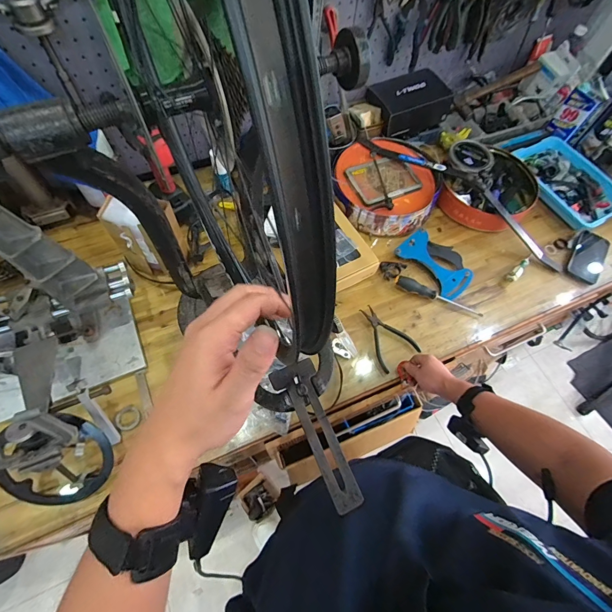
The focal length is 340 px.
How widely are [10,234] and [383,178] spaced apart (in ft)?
2.649

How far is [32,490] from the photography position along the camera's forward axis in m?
0.610

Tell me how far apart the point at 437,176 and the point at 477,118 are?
367 mm

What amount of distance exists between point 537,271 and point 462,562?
0.906 metres

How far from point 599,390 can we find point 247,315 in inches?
81.89

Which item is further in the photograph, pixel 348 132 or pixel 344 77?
pixel 348 132

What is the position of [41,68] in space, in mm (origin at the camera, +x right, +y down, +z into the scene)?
(-520, -466, 668)

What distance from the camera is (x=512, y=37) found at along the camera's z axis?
40.81 inches

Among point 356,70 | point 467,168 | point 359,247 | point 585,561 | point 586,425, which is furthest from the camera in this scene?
point 586,425

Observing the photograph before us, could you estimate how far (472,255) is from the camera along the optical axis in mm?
923

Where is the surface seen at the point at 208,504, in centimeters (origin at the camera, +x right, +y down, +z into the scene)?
(-7.8, 15.8, 27.1)

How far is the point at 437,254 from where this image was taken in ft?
2.950

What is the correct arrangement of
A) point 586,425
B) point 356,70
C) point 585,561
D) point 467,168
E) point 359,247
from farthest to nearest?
point 586,425
point 467,168
point 359,247
point 356,70
point 585,561

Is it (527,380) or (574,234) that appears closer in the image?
(574,234)

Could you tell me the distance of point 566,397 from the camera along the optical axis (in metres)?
1.650

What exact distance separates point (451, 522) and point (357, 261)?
61.7 centimetres

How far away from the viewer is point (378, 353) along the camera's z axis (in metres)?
0.770

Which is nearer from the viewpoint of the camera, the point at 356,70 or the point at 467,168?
the point at 356,70

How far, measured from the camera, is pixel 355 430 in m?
0.938

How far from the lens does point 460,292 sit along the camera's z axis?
86.2 cm

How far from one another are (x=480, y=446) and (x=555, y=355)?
1.509 meters

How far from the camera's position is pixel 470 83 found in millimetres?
1125

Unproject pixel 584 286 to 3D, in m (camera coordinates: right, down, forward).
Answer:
(0.752, -0.051, 0.917)
